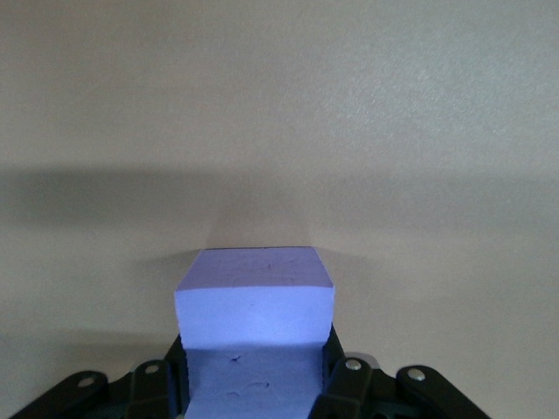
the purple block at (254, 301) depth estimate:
12.0 cm
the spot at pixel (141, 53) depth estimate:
16.1 cm
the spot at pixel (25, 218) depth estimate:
17.4 cm
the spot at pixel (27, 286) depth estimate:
18.1 cm
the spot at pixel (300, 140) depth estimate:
17.1 cm
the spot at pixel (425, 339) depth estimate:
19.6 cm
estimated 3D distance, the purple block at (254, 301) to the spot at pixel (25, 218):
13.8 cm
